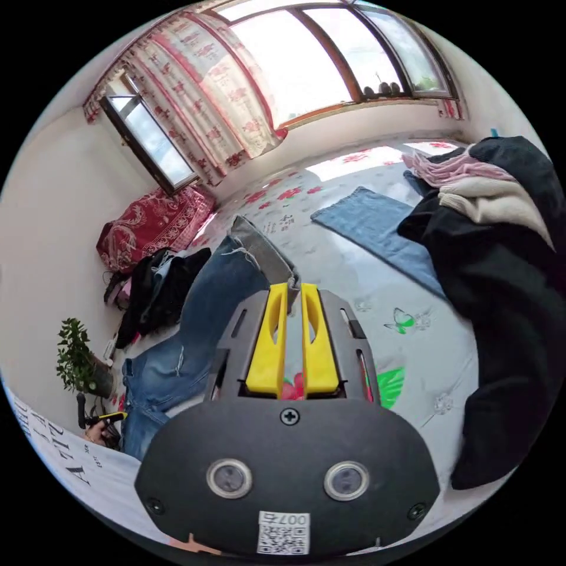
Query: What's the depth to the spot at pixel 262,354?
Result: 7.1 cm
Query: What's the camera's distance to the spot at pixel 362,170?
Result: 69.5 cm
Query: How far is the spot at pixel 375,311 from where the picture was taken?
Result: 28.6 cm
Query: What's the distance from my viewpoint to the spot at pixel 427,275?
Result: 26.1 cm
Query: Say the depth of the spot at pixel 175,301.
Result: 53.8 cm
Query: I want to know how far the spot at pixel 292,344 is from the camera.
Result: 32.2 cm
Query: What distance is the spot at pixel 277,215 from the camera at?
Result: 74.2 cm
